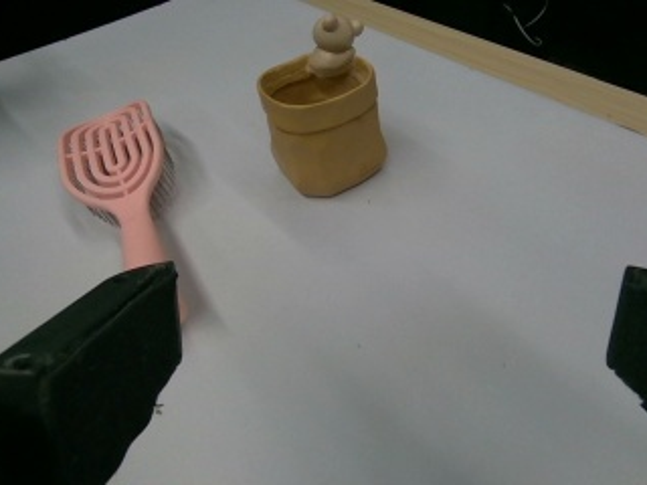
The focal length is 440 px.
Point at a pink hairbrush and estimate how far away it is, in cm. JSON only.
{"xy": [110, 146], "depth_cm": 32.7}
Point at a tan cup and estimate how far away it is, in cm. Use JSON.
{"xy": [330, 150], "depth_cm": 28.9}
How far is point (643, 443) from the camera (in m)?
0.20
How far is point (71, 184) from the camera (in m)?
0.30
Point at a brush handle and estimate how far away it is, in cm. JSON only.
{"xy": [146, 253], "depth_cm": 26.0}
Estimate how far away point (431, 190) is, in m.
0.32
